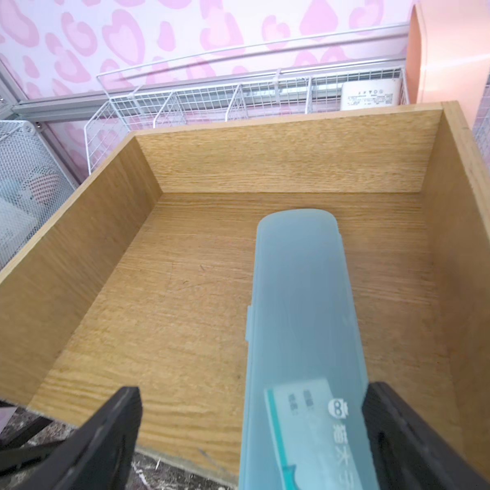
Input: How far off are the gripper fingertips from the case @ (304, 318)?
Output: It measures 10.9 cm.
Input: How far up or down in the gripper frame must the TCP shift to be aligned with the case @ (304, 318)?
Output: Go 4.3 cm down.
